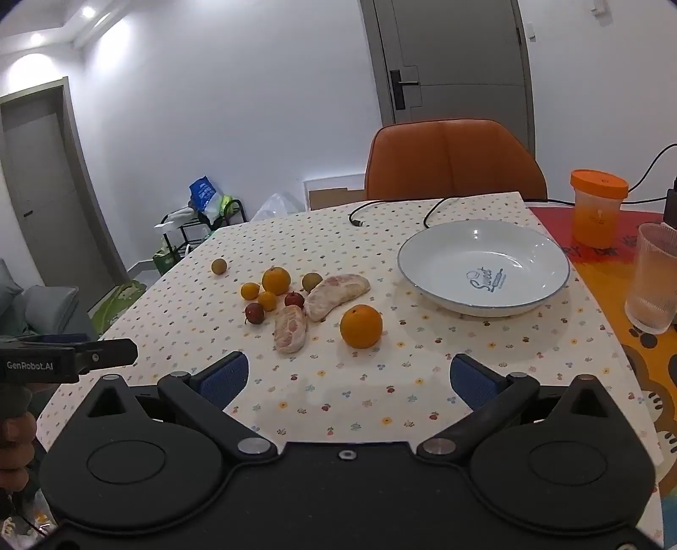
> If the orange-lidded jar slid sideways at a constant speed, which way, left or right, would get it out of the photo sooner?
right
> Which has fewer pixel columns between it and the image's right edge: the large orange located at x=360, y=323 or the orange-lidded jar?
the orange-lidded jar
